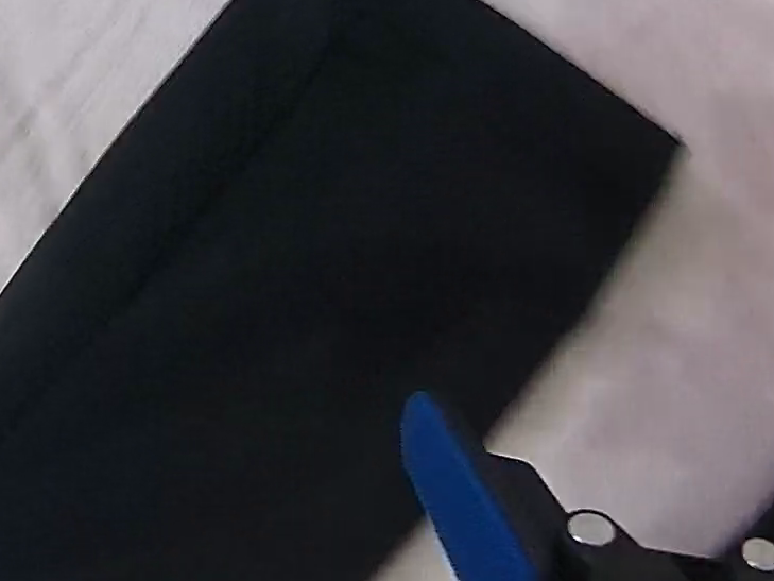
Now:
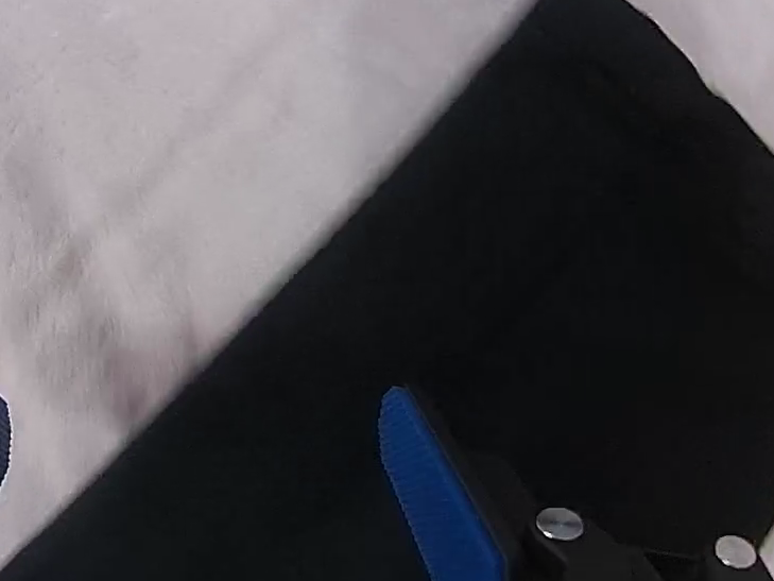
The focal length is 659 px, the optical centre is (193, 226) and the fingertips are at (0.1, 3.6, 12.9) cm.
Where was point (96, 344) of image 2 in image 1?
[34, 174]
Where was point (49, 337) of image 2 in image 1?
[9, 171]
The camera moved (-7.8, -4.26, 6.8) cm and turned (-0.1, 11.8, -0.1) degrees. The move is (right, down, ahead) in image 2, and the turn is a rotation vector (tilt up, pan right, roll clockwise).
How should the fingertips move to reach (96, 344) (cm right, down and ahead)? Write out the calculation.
In image 1: (34, 174)
Lens distortion: small
Without the rotation = (34, 174) rotated by (0.1, -11.8, 0.1) degrees = (-119, 168)
Disparity in x = -119 - 96 = -215 px
Pixels from centre = -119 - 193 = -312 px
Depth = (focal length * move right - pixels from centre * move ahead) / disparity = (659 * (-7.8) - (-312) * 6.8) / (-215) = (-5140.2 - (-2121.6)) / (-215) = -3018.6 / (-215) = 14.0 cm
Right of the camera = (x - centre x) * depth / focal length = (96 - 193) * 14.0 / 659 = -2.1 cm
Down from the camera = (y - centre y) * depth / focal length = (344 - 226) * 14.0 / 659 = 2.5 cm
Offset = (right, down, depth) - fingertips = (-2.1, 2.5, 14.0) - (0.1, 3.6, 12.9) = (-2.2, -1.1, 1.1) cm
Between the fingers? maybe
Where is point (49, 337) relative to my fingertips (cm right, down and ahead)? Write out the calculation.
In image 1: (9, 171)
Lens distortion: small
Without the rotation = (9, 171) rotated by (0.1, -11.8, 0.1) degrees = (-149, 165)
Disparity in x = -149 - 49 = -198 px
Pixels from centre = -149 - 193 = -342 px
Depth = (focal length * move right - pixels from centre * move ahead) / disparity = (659 * (-7.8) - (-342) * 6.8) / (-198) = (-5140.2 - (-2325.6)) / (-198) = -2814.6 / (-198) = 14.2 cm
Right of the camera = (x - centre x) * depth / focal length = (49 - 193) * 14.2 / 659 = -3.1 cm
Down from the camera = (y - centre y) * depth / focal length = (337 - 226) * 14.2 / 659 = 2.4 cm
Offset = (right, down, depth) - fingertips = (-3.1, 2.4, 14.2) - (0.1, 3.6, 12.9) = (-3.2, -1.2, 1.3) cm
Between the fingers? no
